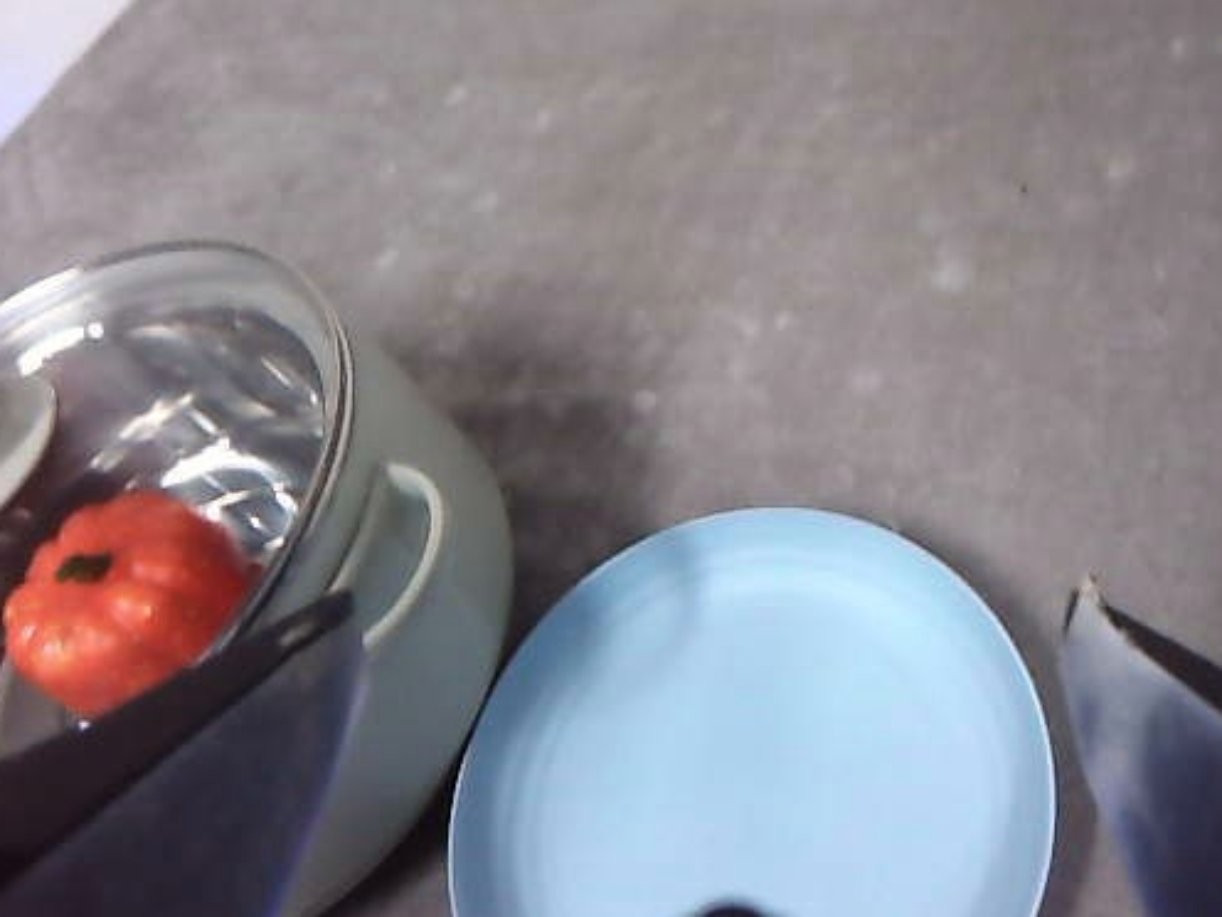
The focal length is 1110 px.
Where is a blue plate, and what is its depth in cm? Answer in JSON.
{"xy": [774, 716], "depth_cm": 39.2}
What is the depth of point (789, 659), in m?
0.401
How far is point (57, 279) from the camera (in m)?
0.427
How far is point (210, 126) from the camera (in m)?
0.775
